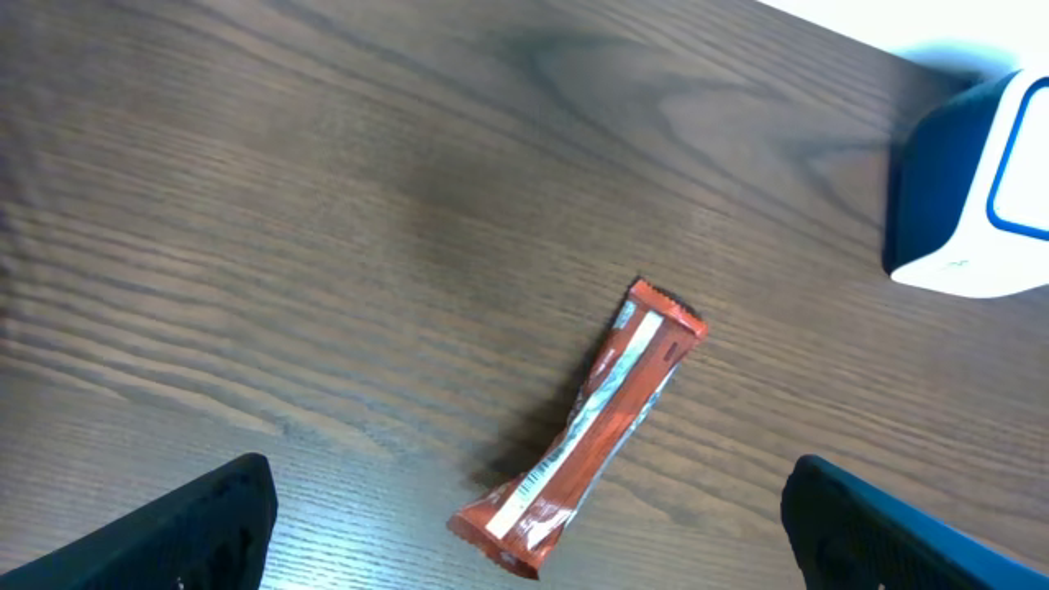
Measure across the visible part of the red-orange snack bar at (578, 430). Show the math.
Actual size ~ 17.2 cm
Edges: (488, 555), (674, 300)
Size in pixels = sqrt((674 - 488)**2 + (555 - 300)**2) = 316 px
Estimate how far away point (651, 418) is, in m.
0.313
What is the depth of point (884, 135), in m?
0.374
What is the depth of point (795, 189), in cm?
35.3
